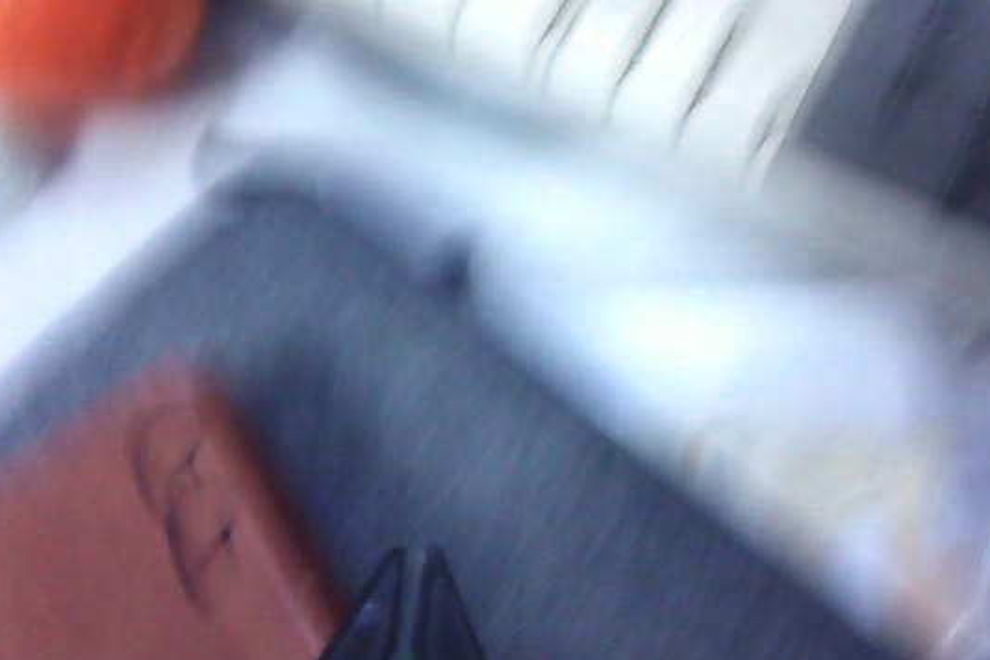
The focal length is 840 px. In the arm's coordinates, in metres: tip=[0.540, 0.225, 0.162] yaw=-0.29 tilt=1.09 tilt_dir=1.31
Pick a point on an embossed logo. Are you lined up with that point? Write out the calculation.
Embossed logo: at (177, 531)
Going straight down, the gripper lands at: (468, 639)
Error right in the picture: about -0.050 m
Error up in the picture: about 0.013 m
Picture right, in the arm's axes = (cos(yaw), sin(yaw)) = (cos(-0.29), sin(-0.29)) = (0.958, -0.286)
Picture up, in the arm's axes = (-sin(yaw), cos(yaw)) = (0.286, 0.958)
Move = error right * picture right + error up * picture up = -0.050 * (0.958, -0.286) + 0.013 * (0.286, 0.958) = (-0.044, 0.027) m
New position = tip + move = (0.540, 0.225) + (-0.044, 0.027) = (0.496, 0.252) m
Length of the move = sqrt((-0.044)^2 + 0.027^2) = 0.052 m
Lined up (within 0.02 m)? 0.052 >= 0.02, so no
